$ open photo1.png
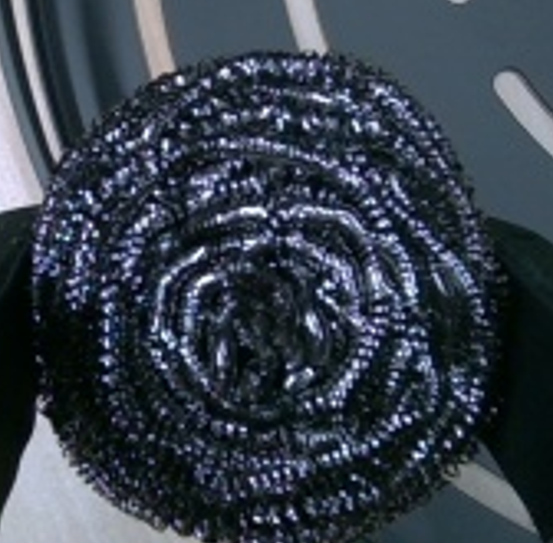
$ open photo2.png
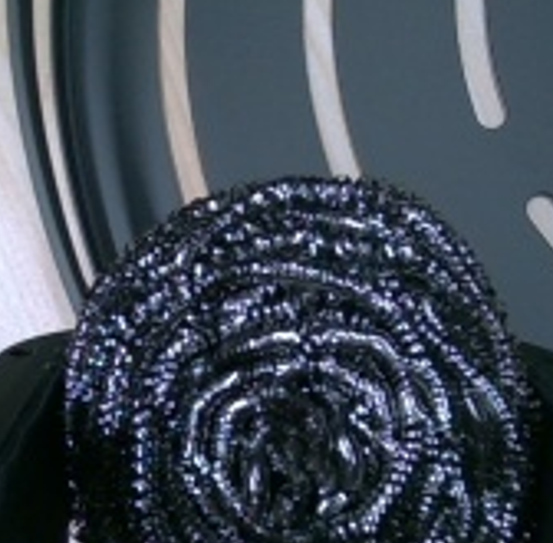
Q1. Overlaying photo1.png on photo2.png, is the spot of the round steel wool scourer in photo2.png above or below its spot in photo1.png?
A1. below

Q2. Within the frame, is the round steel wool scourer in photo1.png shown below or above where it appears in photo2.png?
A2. above

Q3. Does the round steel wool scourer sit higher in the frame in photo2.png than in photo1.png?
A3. no

